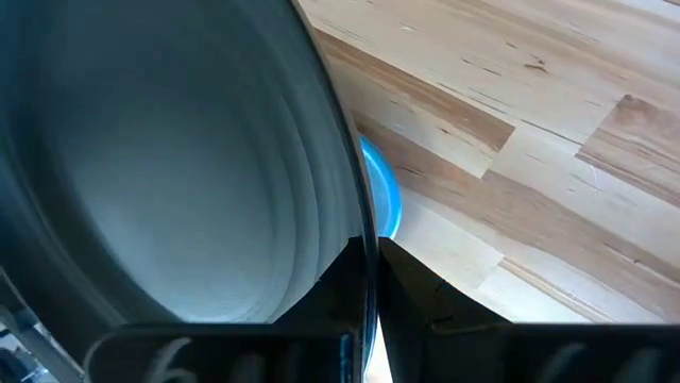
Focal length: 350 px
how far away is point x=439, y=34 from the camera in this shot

About 233 mm from the camera.

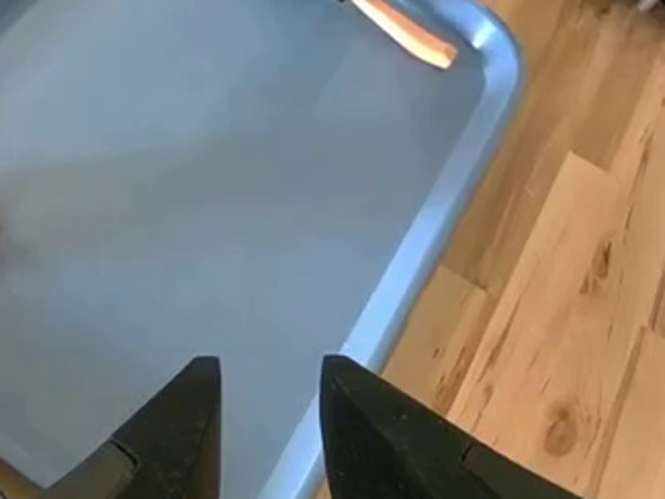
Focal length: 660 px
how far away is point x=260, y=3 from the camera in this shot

About 498 mm from the camera.

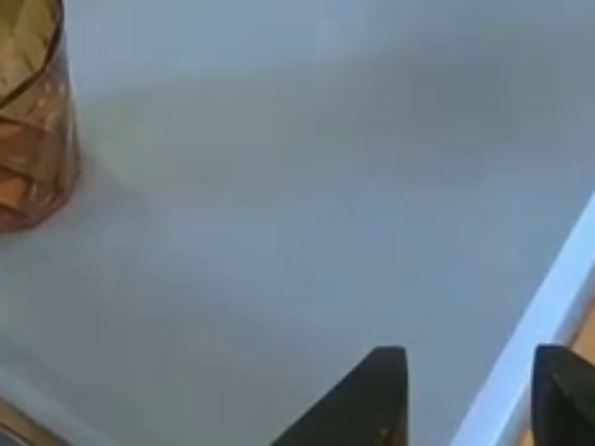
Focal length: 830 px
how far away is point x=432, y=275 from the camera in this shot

About 391 mm from the camera.

